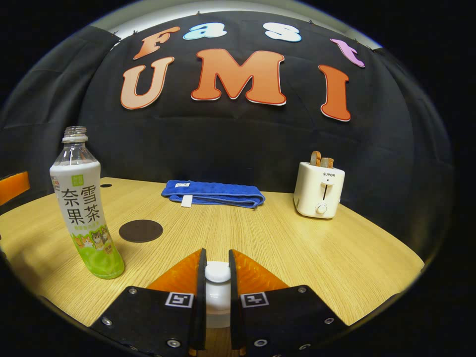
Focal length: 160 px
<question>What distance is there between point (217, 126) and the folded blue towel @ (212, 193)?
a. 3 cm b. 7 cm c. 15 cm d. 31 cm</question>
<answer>d</answer>
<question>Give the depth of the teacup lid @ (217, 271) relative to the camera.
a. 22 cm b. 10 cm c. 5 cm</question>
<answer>b</answer>
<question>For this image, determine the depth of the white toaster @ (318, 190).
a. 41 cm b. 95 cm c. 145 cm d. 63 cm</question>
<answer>a</answer>
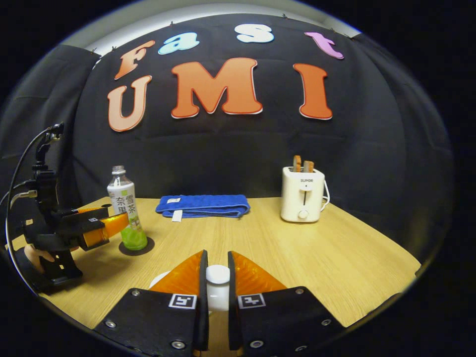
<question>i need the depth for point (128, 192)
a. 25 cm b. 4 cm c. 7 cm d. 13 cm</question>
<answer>a</answer>
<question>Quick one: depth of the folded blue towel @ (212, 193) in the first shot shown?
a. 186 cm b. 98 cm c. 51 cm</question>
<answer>c</answer>
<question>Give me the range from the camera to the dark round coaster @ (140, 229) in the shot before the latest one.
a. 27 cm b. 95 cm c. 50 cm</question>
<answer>a</answer>
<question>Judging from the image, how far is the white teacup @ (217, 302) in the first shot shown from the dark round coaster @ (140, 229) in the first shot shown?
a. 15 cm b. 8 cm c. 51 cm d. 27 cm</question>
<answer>d</answer>
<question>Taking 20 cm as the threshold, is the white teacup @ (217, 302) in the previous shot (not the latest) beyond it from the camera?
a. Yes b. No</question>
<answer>b</answer>
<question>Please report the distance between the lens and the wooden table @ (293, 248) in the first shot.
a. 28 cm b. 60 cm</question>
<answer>a</answer>
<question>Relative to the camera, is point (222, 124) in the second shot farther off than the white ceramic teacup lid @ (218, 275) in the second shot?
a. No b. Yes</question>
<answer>b</answer>
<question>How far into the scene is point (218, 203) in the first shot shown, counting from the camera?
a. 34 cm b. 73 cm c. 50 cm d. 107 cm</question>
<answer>c</answer>
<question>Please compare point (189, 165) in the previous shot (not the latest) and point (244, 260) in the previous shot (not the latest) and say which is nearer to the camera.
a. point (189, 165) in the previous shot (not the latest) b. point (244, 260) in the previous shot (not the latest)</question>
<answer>b</answer>
